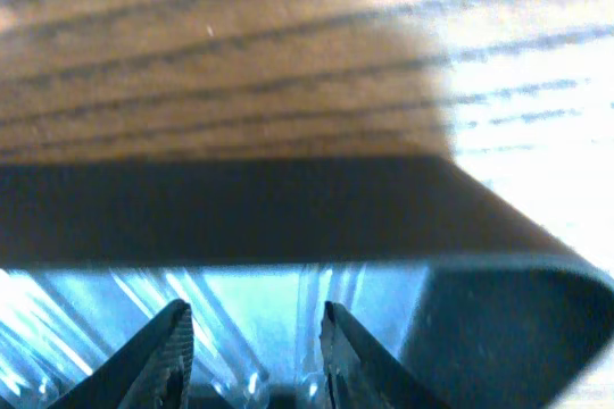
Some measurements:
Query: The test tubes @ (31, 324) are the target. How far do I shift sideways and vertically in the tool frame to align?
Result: Left: 8.1 centimetres / down: 2.6 centimetres.
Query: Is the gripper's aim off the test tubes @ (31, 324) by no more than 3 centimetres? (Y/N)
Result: N.
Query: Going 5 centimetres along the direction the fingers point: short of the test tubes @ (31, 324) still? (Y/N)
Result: N.
